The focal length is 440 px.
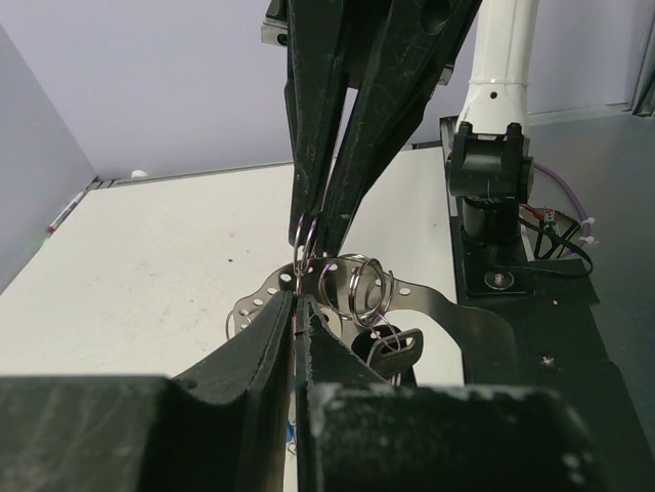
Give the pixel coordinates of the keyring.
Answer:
(354, 296)

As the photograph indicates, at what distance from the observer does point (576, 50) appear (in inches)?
26.62

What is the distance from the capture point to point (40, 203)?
2.729 ft

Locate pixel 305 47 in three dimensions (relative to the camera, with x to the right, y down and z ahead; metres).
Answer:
(-0.007, -0.058, 0.130)

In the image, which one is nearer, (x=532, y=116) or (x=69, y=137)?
(x=532, y=116)

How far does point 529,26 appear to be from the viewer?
0.424 metres

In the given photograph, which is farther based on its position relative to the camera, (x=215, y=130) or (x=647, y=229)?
(x=215, y=130)

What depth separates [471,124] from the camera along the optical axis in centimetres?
45.3

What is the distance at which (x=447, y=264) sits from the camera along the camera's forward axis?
0.545 meters

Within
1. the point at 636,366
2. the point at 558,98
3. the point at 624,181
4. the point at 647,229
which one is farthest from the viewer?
the point at 558,98

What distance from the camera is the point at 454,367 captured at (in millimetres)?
438

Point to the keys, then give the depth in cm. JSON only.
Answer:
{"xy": [396, 343], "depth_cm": 17.1}

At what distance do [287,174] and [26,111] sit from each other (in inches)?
20.26

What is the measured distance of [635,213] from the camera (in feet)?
1.771

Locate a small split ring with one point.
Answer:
(307, 239)

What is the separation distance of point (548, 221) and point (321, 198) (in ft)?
1.622

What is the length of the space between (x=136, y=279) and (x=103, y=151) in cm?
42.5

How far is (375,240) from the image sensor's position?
608 mm

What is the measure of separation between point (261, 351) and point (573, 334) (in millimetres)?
430

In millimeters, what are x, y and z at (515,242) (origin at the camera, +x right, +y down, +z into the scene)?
(221, -4, 530)
